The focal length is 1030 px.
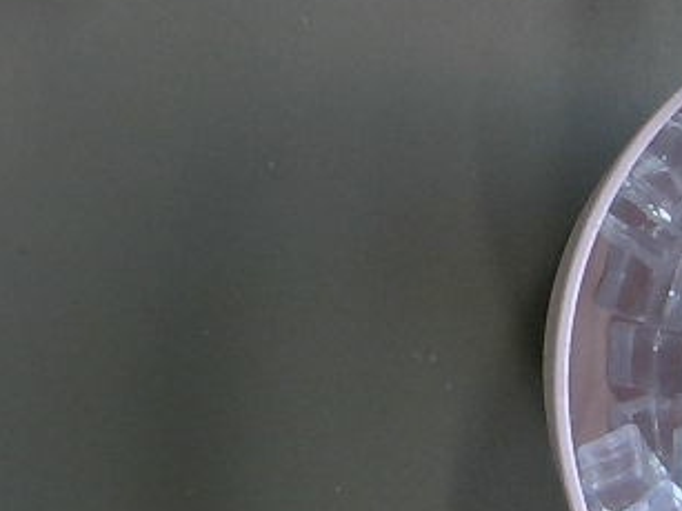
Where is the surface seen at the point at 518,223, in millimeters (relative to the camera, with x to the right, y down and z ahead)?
(60, -11, 351)

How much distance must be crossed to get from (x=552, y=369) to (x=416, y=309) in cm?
9.8

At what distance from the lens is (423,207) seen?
0.349 meters

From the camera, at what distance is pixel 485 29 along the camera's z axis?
351 millimetres

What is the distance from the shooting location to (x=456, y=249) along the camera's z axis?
0.349 meters

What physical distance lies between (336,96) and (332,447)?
0.117 meters

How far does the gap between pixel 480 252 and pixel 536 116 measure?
0.165 ft

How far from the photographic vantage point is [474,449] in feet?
1.144

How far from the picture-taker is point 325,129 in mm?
346

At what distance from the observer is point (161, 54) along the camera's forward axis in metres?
0.342

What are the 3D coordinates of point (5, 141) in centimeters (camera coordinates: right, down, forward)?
(-11.3, -3.8, 33.8)

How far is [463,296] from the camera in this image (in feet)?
1.146

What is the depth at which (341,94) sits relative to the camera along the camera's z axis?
1.138ft

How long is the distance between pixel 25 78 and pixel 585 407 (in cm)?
21.0

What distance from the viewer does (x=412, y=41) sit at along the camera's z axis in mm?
349

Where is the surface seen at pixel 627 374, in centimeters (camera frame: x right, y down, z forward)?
(9.0, 3.7, 33.3)

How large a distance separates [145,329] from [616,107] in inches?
6.94
